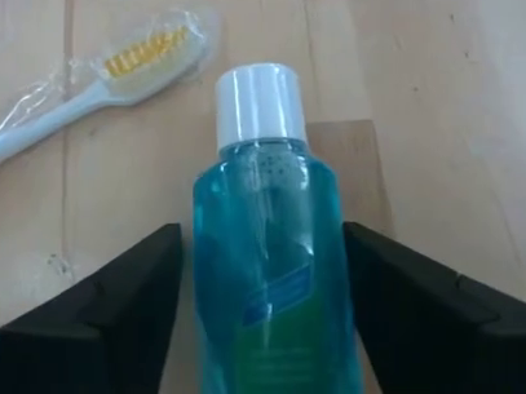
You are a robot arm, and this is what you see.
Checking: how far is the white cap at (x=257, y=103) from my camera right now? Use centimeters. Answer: Approx. 9.9 cm.
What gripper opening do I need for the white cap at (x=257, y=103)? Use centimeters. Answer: Approx. 2.1 cm.
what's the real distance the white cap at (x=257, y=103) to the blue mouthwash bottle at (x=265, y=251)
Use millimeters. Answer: Approx. 35 mm.
